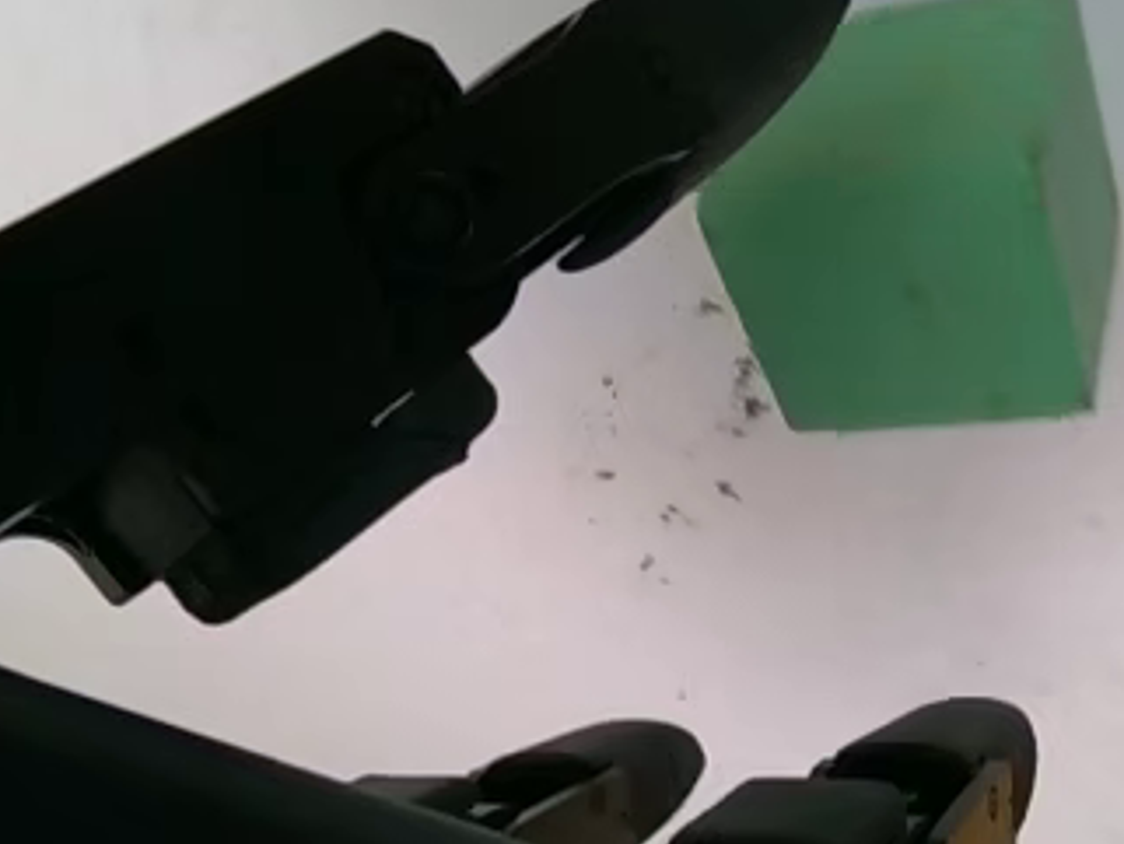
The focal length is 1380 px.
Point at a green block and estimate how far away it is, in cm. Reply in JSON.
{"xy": [922, 197], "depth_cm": 18.5}
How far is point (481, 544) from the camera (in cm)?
37.8
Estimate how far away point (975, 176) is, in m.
0.180
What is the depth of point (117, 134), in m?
0.294
